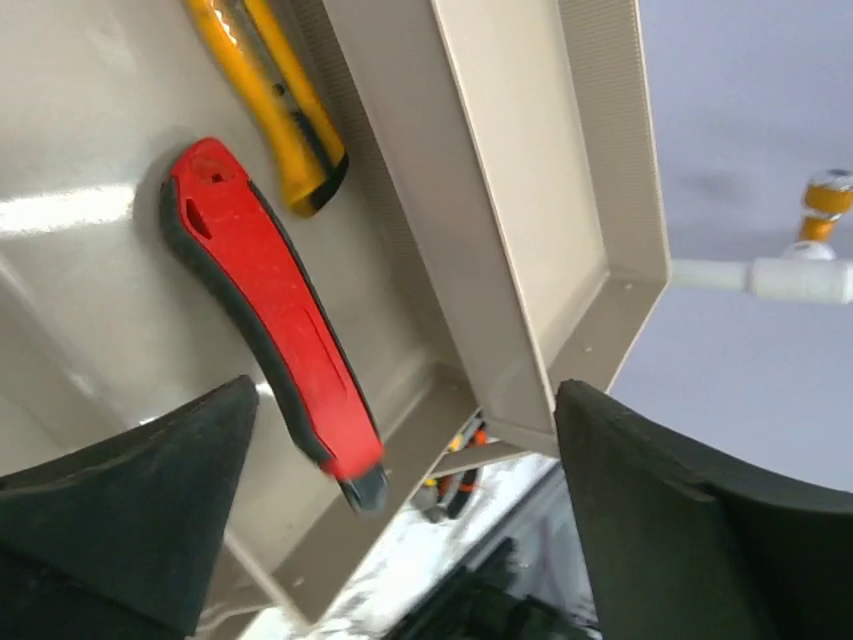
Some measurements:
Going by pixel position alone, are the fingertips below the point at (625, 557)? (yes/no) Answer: No
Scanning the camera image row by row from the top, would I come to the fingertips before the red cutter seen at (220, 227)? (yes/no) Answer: No
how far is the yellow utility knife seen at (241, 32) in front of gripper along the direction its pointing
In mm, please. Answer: 122
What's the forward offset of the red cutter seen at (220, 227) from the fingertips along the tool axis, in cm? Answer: 6.5
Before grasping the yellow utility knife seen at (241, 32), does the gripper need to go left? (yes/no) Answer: Yes
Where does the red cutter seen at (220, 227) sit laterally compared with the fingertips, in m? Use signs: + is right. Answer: -0.068
